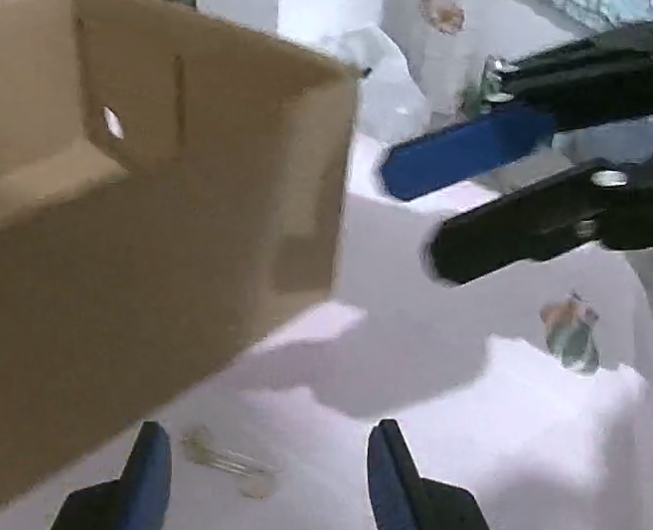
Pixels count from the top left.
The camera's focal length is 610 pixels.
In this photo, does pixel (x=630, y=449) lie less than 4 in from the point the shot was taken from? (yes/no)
no

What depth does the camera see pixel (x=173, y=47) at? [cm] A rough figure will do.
About 28 cm.

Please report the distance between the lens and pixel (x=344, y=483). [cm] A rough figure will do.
21 cm, roughly.

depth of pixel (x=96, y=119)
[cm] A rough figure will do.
It's about 36 cm away.

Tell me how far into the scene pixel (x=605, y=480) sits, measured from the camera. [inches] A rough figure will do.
Somewhere near 9 in.

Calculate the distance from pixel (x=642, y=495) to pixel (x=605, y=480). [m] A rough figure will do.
Looks like 0.02 m.

